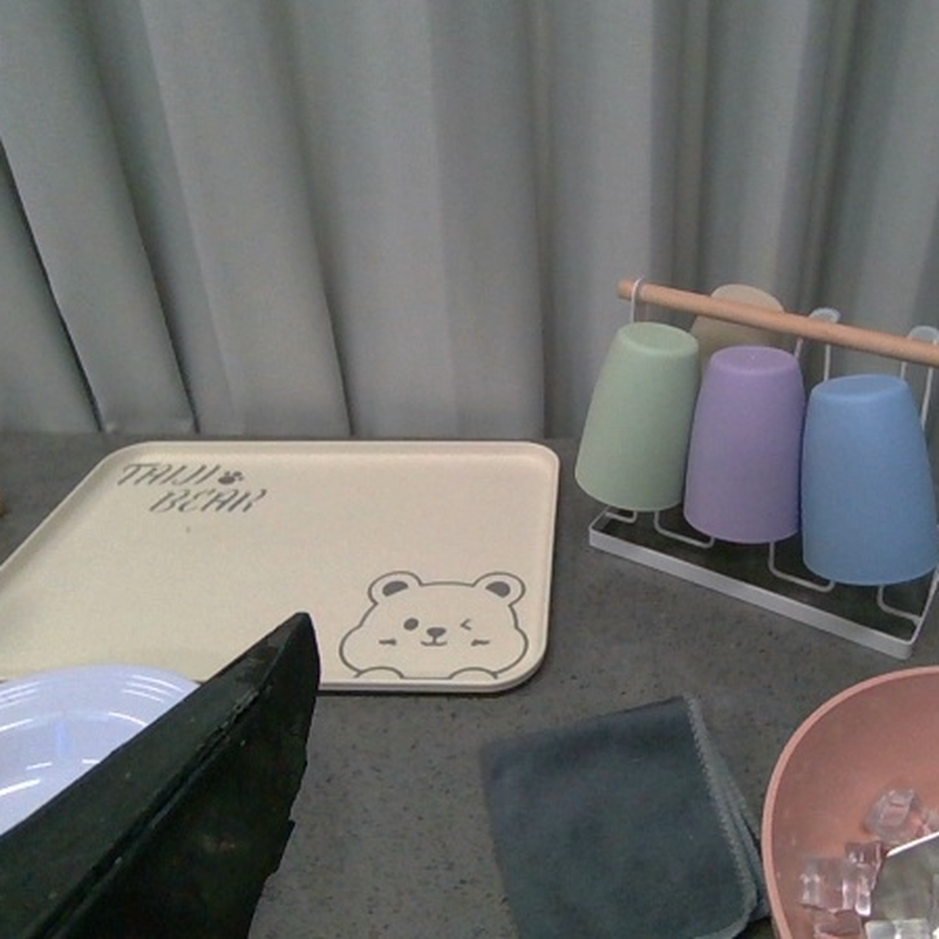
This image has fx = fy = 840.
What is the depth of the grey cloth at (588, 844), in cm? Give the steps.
Actual size ≈ 12.2 cm
Opposite edges: (499, 866), (745, 807)
Apparent size = √((745 − 499)² + (866 − 807)²) = 253 px
Depth = focal length × actual size ÷ apparent size = 840 × 12.2 ÷ 253 = 40.5 cm
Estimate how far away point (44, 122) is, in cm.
59.9
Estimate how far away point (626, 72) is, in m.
0.598
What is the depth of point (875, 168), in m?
0.647
